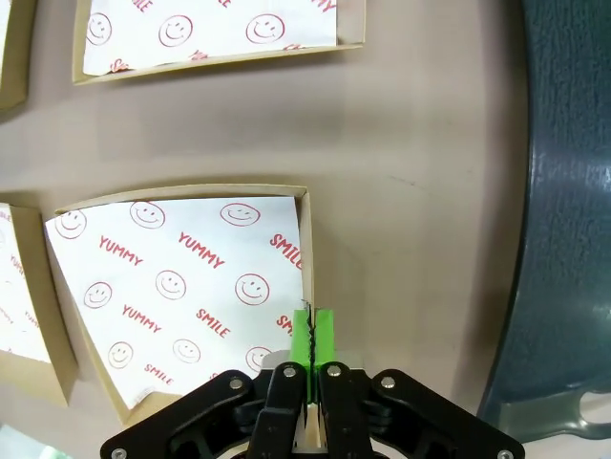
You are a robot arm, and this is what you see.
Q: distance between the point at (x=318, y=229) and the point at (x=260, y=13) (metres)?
Around 0.109m, point to point.

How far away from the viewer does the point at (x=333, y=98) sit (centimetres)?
The camera is 15.1cm from the point at (x=333, y=98).

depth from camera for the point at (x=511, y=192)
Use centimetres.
Roughly 15.6cm from the viewpoint.

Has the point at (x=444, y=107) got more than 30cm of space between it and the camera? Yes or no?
no

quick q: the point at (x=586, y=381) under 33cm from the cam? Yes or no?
yes

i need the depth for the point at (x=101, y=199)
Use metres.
Close to 0.164m.

